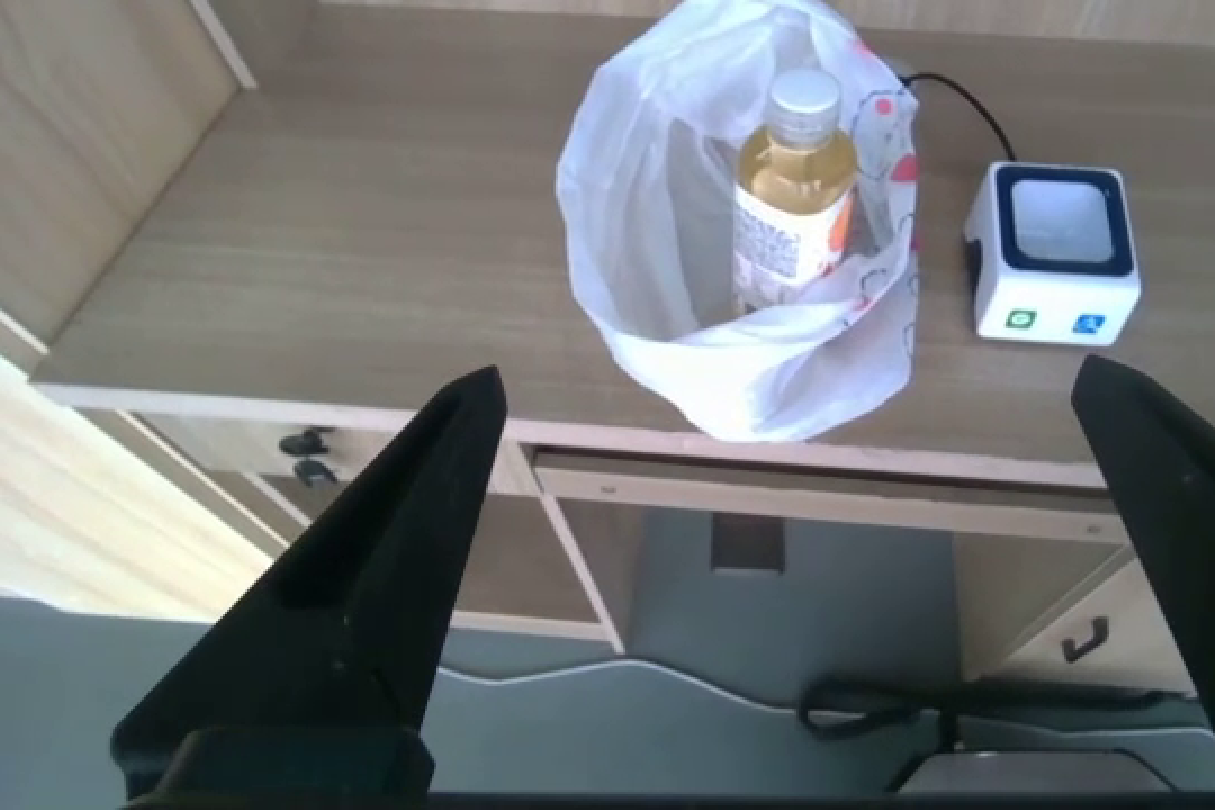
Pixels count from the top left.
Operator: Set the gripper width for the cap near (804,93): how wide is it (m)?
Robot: 0.035 meters.
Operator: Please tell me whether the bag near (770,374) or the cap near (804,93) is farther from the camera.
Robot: The bag.
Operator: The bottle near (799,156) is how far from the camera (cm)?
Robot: 39.4 centimeters.
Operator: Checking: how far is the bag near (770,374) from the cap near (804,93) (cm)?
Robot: 15.1 centimeters.
